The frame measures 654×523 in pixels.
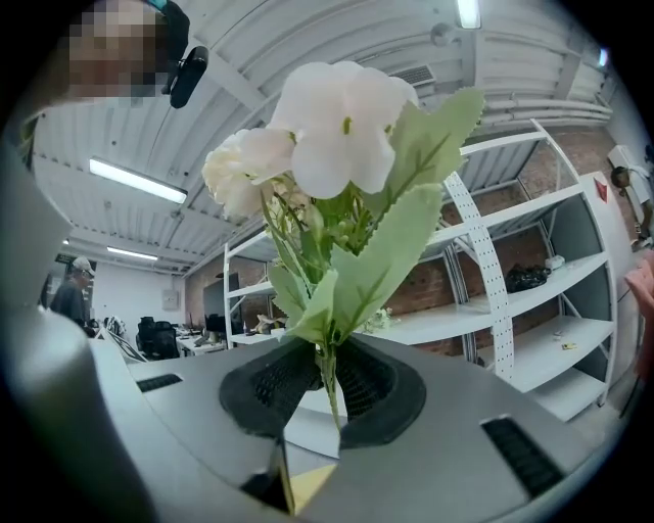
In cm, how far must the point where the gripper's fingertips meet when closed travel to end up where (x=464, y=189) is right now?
92.4

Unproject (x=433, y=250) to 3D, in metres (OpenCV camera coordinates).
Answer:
(0.729, -0.058, 0.940)

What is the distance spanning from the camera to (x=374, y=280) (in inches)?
2.62

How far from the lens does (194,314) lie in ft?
10.992

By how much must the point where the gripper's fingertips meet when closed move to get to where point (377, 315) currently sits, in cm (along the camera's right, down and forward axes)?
(30.2, 27.8, 75.3)

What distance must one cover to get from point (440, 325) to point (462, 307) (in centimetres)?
38.8

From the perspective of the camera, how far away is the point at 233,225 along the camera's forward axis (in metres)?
2.698

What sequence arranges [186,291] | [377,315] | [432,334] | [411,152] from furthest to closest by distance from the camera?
[186,291] → [377,315] → [432,334] → [411,152]

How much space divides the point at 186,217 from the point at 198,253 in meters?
2.033

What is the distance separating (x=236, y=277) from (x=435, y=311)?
1950 mm

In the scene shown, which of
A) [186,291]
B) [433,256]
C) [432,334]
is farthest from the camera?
[186,291]

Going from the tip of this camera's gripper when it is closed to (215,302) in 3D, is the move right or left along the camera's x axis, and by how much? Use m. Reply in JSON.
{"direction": "left", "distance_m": 1.610}

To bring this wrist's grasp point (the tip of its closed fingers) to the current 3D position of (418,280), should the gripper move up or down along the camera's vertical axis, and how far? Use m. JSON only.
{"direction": "down", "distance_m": 0.126}

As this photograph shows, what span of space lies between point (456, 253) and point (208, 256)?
4.226m

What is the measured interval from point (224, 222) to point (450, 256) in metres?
3.322

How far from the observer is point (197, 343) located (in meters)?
1.939

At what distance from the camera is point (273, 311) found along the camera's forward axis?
185.1 centimetres

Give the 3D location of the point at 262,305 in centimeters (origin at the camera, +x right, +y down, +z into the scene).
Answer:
(-90.5, 64.7, 199.4)

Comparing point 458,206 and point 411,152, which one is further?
point 458,206

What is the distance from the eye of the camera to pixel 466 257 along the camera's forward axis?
3.371ft

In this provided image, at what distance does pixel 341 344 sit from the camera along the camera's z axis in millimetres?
84

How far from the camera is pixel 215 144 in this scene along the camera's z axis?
1.200m

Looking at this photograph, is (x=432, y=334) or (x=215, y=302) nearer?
(x=432, y=334)

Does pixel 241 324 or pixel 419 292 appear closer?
pixel 419 292

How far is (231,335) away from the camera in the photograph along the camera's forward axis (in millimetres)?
1266

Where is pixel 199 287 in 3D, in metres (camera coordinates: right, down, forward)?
(-3.356, 0.746, 3.348)

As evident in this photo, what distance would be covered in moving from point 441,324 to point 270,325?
4.128 ft
